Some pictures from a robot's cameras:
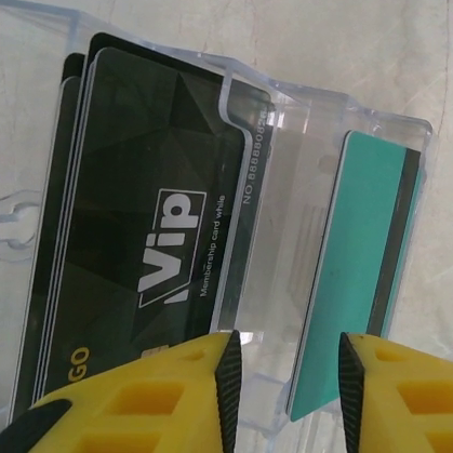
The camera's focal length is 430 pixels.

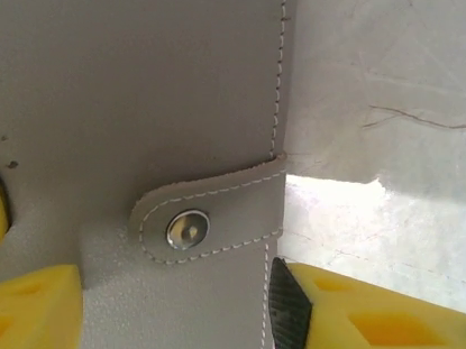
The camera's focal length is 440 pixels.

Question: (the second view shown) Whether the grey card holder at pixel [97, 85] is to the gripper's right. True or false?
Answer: False.

